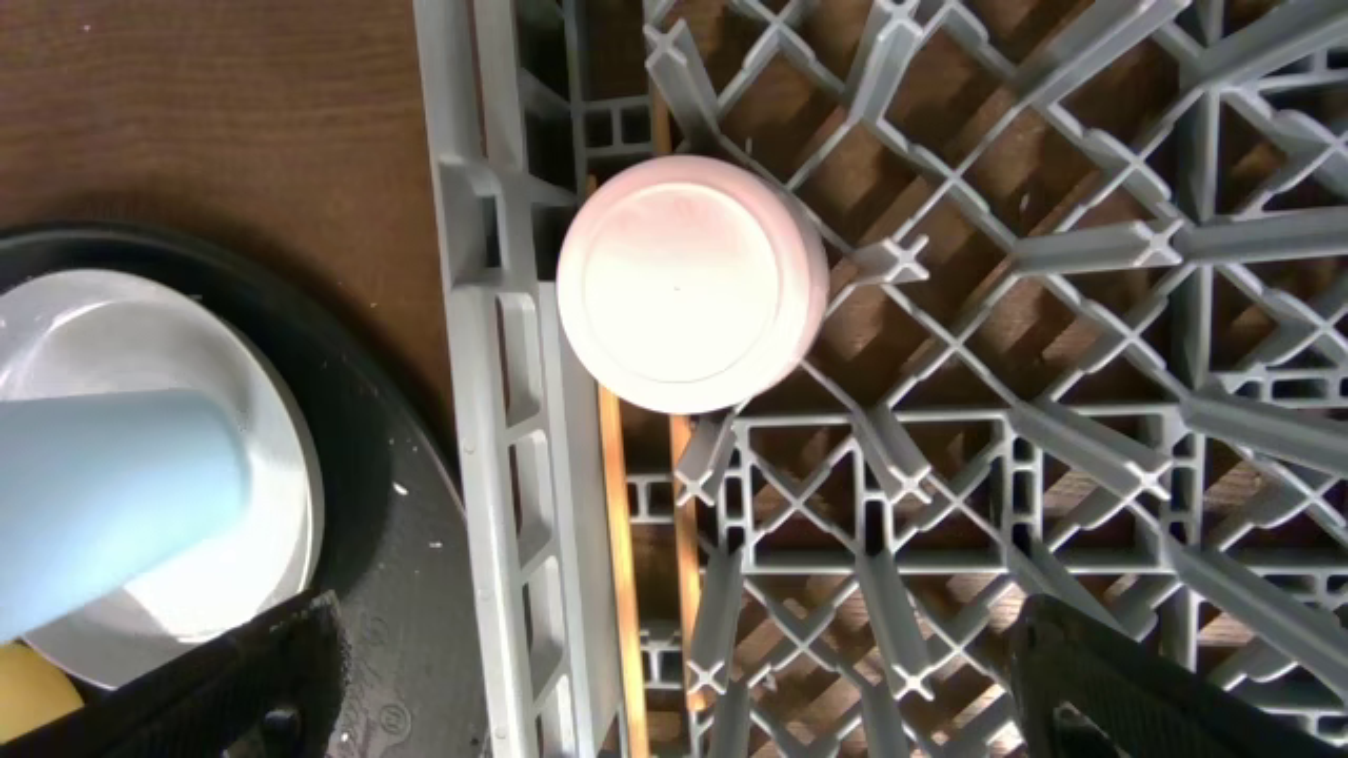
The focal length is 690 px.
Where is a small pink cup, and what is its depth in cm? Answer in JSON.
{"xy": [696, 264], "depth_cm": 15.1}
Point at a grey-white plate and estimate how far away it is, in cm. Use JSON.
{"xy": [106, 333], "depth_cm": 29.9}
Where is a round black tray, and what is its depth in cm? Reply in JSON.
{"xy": [394, 540], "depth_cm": 29.2}
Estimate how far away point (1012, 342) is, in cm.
24.2
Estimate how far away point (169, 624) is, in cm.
31.6
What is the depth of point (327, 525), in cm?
29.7
